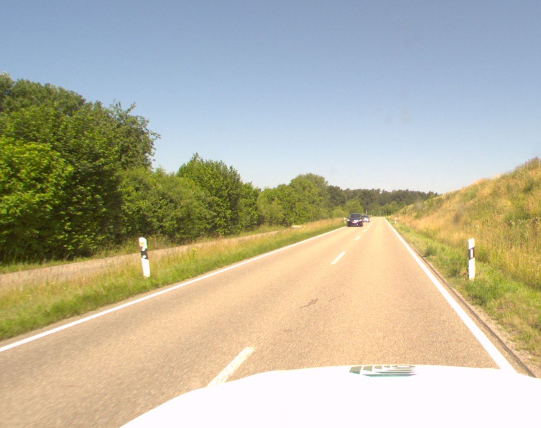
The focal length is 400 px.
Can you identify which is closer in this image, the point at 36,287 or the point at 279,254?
the point at 36,287

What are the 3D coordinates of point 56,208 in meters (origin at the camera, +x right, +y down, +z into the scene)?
(-7.89, -0.20, 18.59)

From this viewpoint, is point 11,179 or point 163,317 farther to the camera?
point 11,179

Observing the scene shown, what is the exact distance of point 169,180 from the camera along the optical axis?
2748cm

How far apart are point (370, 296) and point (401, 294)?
0.61m

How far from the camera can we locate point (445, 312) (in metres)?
5.69

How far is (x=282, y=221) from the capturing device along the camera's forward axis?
182ft

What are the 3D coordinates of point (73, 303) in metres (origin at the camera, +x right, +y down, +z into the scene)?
(-2.93, 1.39, 7.46)

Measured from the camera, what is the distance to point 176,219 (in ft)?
89.2

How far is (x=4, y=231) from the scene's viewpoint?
16.4 m

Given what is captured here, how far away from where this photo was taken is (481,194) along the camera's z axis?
95.3ft

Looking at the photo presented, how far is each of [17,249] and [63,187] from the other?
2670 mm

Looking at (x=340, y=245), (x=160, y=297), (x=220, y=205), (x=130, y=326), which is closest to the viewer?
(x=130, y=326)

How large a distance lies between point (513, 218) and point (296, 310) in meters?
10.0

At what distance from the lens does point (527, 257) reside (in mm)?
8674

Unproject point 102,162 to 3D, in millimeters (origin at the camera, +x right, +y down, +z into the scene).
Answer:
(-6701, -2170, 19712)

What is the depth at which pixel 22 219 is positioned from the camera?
17.2 meters

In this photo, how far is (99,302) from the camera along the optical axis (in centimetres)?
780

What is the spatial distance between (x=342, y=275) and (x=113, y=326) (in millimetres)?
5371

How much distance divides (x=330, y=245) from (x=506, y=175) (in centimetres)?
1960

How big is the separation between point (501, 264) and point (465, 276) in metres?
3.00

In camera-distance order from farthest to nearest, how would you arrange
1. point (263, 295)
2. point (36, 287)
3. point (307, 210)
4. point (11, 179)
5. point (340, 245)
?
point (307, 210) → point (340, 245) → point (11, 179) → point (36, 287) → point (263, 295)

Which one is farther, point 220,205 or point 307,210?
point 307,210
